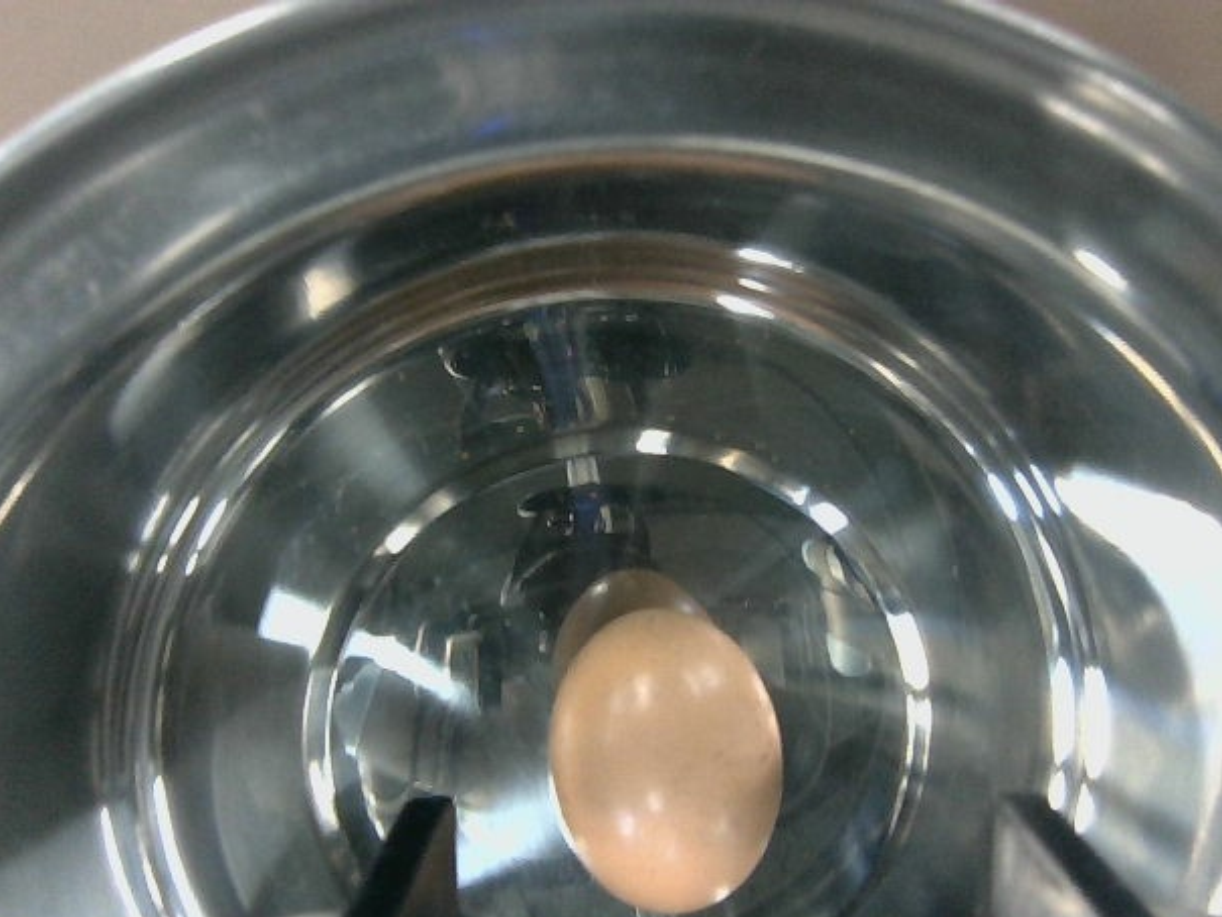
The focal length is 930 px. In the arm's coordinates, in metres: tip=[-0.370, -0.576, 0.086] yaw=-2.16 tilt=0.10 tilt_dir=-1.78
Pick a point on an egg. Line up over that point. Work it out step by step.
Egg: pixel (663, 754)
Going straight down, the gripper lands at: (719, 820)
Error right in the picture ≈ -0.009 m
Error up in the picture ≈ 0.012 m
Picture right, in the arm's axes = (cos(yaw), sin(yaw)) = (cos(-2.16), sin(-2.16)) = (-0.556, -0.831)
Picture up, in the arm's axes = (-sin(yaw), cos(yaw)) = (0.831, -0.556)
Move = error right · picture right + error up · picture up = -0.009 · (-0.556, -0.831) + 0.012 · (0.831, -0.556) = (0.015, 0.001) m
Goal = tip + move = (-0.370, -0.576) + (0.015, 0.001) = (-0.355, -0.575) m
Distance to move = √(0.015² + 0.001²) = 0.015 m
Already lined up (within 0.02 m)? 0.015 < 0.02, so yes
